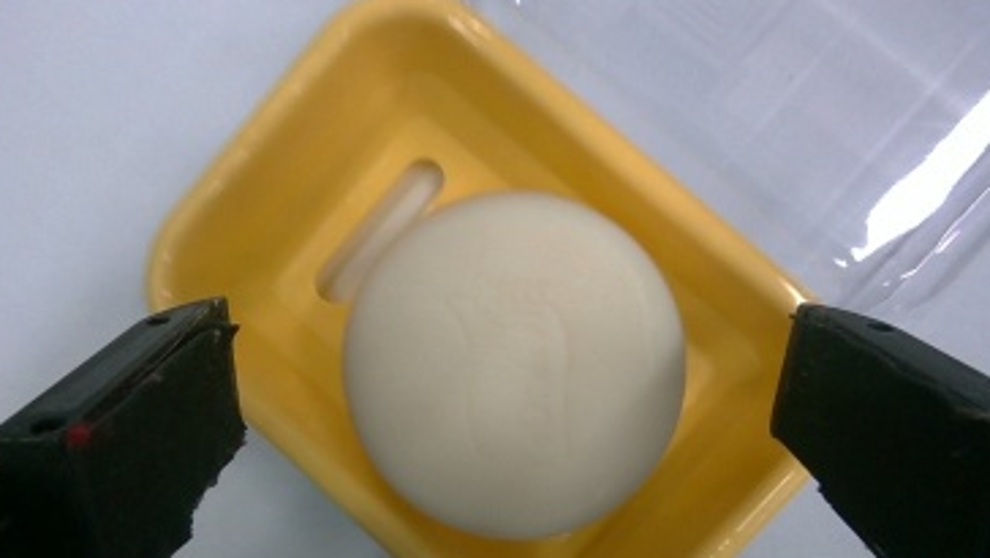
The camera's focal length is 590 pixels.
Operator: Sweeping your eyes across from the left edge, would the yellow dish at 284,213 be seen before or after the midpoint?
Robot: before
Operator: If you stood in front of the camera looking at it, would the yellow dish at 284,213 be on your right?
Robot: yes
